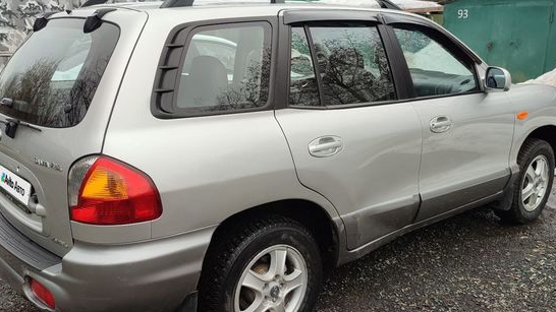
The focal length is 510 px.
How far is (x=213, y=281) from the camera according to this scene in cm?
227

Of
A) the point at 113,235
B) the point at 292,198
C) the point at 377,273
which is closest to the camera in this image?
the point at 113,235

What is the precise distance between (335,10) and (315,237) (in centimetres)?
128

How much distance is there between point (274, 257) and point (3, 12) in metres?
6.54

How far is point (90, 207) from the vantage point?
2.00 metres

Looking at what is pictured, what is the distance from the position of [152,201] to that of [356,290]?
5.62ft

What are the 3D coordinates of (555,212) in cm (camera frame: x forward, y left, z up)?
(459, -250, -52)

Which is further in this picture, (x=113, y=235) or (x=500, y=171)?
(x=500, y=171)

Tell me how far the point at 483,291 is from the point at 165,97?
7.67ft

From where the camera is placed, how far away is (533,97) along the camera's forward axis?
3884 millimetres

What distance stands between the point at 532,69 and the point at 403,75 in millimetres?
10995

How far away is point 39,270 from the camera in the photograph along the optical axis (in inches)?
83.7

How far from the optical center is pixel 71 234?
206 cm

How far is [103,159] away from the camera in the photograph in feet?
6.48

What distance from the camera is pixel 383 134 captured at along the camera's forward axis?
111 inches

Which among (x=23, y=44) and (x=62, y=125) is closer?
(x=62, y=125)

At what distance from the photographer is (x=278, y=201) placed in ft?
8.01

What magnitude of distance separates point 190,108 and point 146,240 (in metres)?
0.60

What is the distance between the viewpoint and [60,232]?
2.11 meters

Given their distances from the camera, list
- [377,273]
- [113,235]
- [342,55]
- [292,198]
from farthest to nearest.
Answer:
[377,273] → [342,55] → [292,198] → [113,235]

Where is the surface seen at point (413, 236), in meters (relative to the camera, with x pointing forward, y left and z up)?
(4.03, -1.08, -0.64)

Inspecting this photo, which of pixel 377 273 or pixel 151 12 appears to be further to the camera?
pixel 377 273

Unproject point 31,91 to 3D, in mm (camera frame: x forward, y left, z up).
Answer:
(2453, 1189, 308)
